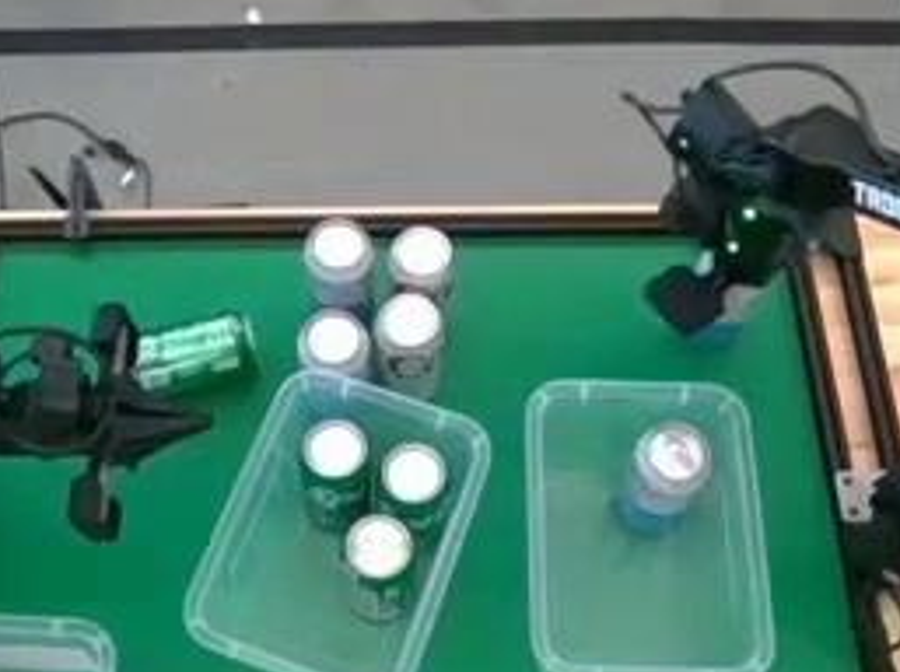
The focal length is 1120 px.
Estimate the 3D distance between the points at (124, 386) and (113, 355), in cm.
4.8
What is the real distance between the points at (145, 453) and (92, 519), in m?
0.09
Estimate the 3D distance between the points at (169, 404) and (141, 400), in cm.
2.2
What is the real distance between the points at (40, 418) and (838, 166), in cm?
61.0
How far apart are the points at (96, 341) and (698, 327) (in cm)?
51.8
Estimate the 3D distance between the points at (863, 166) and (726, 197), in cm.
20.0
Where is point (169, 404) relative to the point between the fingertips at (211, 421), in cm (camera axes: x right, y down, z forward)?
-3.3, -1.4, -0.3
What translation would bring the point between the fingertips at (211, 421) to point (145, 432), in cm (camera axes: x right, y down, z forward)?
-5.0, 0.8, -1.5
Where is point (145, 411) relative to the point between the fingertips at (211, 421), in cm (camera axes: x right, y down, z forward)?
-5.4, -0.8, 0.3
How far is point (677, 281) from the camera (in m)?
1.00
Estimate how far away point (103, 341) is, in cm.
88.8
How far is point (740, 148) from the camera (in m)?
0.89
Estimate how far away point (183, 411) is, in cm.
88.3
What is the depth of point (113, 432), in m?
0.86
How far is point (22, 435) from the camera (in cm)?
86.4
